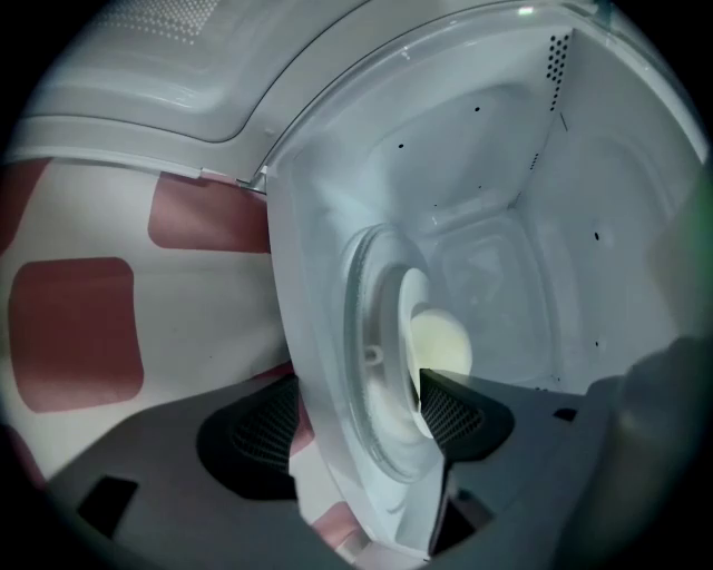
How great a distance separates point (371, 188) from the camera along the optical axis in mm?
129

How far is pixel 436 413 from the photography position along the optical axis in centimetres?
6.3

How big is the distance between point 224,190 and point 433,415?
180 mm

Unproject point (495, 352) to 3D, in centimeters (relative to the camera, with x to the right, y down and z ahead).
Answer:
(21.7, 10.2, 21.5)

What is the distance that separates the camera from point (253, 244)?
0.100 meters

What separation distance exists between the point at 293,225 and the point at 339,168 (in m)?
0.053

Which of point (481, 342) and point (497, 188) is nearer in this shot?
point (497, 188)

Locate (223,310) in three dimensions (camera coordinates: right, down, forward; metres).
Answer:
(-0.075, 0.012, 0.078)

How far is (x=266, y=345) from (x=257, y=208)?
0.316 feet

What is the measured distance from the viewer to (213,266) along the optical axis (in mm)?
78

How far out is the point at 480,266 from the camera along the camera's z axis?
0.749 ft

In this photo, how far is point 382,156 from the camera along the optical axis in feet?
0.337

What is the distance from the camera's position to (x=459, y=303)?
0.252 metres

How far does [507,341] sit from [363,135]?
1.019 ft

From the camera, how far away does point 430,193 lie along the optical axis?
0.173 meters

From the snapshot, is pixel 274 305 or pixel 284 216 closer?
pixel 284 216
